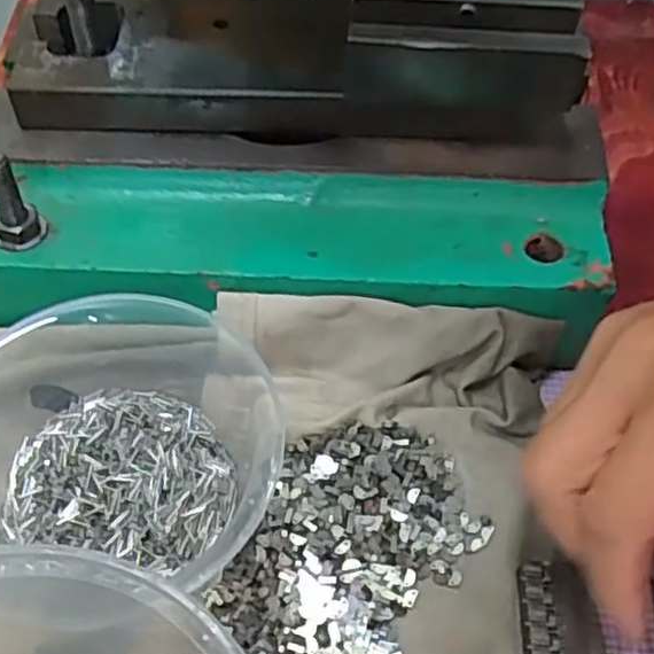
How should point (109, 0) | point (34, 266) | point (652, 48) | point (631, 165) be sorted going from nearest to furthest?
1. point (34, 266)
2. point (109, 0)
3. point (631, 165)
4. point (652, 48)

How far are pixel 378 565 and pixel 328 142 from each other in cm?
17.0

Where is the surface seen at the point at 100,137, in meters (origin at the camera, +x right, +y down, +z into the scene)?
(-0.094, -0.077, 0.328)

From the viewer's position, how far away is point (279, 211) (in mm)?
319

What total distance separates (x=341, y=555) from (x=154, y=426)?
89 millimetres

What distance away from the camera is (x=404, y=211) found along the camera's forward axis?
1.050 ft

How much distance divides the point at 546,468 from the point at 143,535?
5.52 inches

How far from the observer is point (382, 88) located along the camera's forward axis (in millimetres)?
313

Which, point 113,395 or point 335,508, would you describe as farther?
point 113,395

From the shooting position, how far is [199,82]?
1.039 feet

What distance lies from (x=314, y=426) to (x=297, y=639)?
82 mm

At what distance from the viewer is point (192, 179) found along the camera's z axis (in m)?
0.319

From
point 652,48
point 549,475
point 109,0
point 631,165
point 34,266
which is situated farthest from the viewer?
point 652,48

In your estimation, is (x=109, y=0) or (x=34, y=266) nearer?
(x=34, y=266)

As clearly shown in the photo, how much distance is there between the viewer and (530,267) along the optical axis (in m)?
0.309

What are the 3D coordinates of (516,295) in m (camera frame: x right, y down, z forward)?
(0.071, -0.011, 0.306)

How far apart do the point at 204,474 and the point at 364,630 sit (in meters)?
0.081

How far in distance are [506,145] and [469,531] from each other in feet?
0.517

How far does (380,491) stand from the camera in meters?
0.281

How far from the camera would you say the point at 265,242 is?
0.312 m

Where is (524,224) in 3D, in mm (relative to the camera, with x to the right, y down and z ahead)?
(77, -39, 322)

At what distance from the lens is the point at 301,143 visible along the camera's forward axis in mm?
331

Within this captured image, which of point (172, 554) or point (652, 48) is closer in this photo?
point (172, 554)
